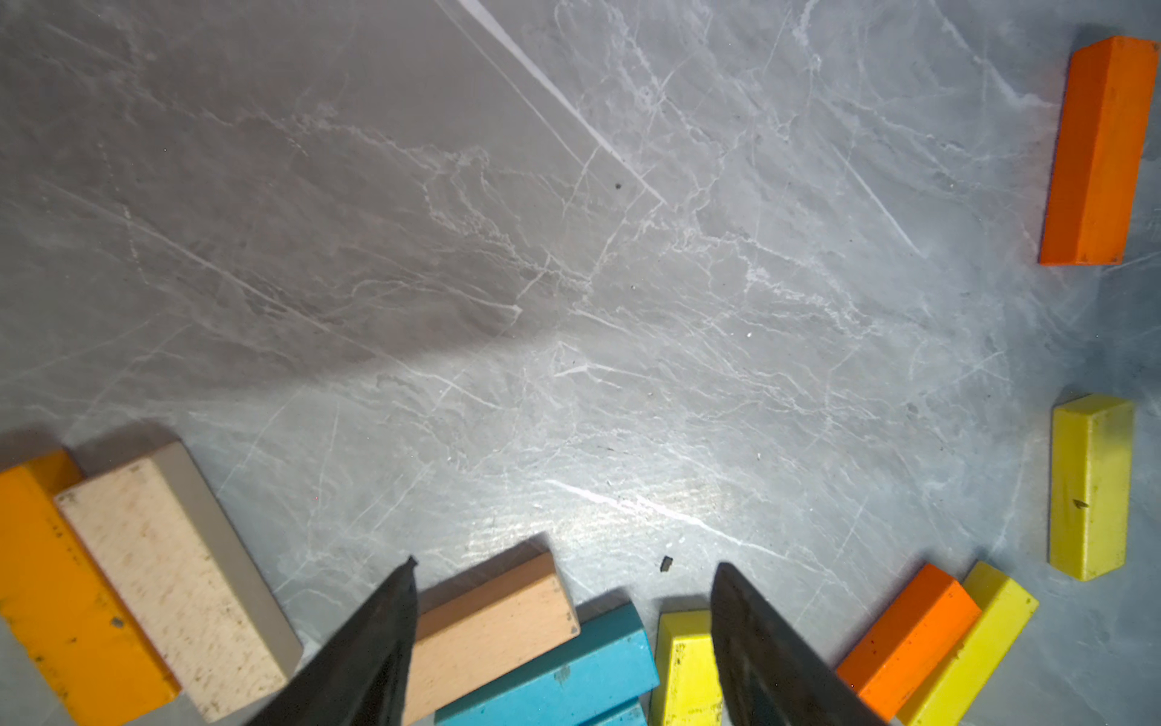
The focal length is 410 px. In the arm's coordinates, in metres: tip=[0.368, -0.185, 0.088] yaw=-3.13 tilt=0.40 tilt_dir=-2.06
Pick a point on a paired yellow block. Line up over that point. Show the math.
Paired yellow block: at (687, 697)
Going straight down, the gripper lands at: (533, 467)
Offset right in the picture ≈ 0.065 m
Offset up in the picture ≈ -0.100 m
Picture right, in the arm's axes = (cos(yaw), sin(yaw)) = (cos(-3.13), sin(-3.13)) = (-1.000, -0.012)
Picture up, in the arm's axes = (-sin(yaw), cos(yaw)) = (0.012, -1.000)
Move = offset right × picture right + offset up × picture up = 0.065 × (-1.000, -0.012) + (-0.100) × (0.012, -1.000) = (-0.066, 0.099) m
Goal = tip + move = (0.368, -0.185) + (-0.066, 0.099) = (0.302, -0.086) m
Distance to move = √((-0.066)² + 0.099²) = 0.119 m
Lined up before the move (within 0.02 m)? 0.119 ≥ 0.02, so no
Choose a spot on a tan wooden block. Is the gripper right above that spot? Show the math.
Tan wooden block: at (147, 518)
Going straight down, the gripper lands at: (533, 467)
Offset right in the picture ≈ -0.124 m
Offset up in the picture ≈ 0.000 m
Picture right, in the arm's axes = (cos(yaw), sin(yaw)) = (cos(-3.13), sin(-3.13)) = (-1.000, -0.012)
Picture up, in the arm's axes = (-sin(yaw), cos(yaw)) = (0.012, -1.000)
Move = offset right × picture right + offset up × picture up = -0.124 × (-1.000, -0.012) + 0.000 × (0.012, -1.000) = (0.124, 0.001) m
Goal = tip + move = (0.368, -0.185) + (0.124, 0.001) = (0.492, -0.184) m
Distance to move = √(0.124² + 0.001²) = 0.124 m
Lined up (within 0.02 m)? 0.124 ≥ 0.02, so no
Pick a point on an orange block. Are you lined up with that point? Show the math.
Orange block: at (933, 611)
Going straight down, the gripper lands at: (533, 467)
Offset right in the picture ≈ 0.196 m
Offset up in the picture ≈ -0.081 m
Picture right, in the arm's axes = (cos(yaw), sin(yaw)) = (cos(-3.13), sin(-3.13)) = (-1.000, -0.012)
Picture up, in the arm's axes = (-sin(yaw), cos(yaw)) = (0.012, -1.000)
Move = offset right × picture right + offset up × picture up = 0.196 × (-1.000, -0.012) + (-0.081) × (0.012, -1.000) = (-0.197, 0.079) m
Goal = tip + move = (0.368, -0.185) + (-0.197, 0.079) = (0.171, -0.106) m
Distance to move = √((-0.197)² + 0.079²) = 0.212 m
Lined up (within 0.02 m)? 0.212 ≥ 0.02, so no
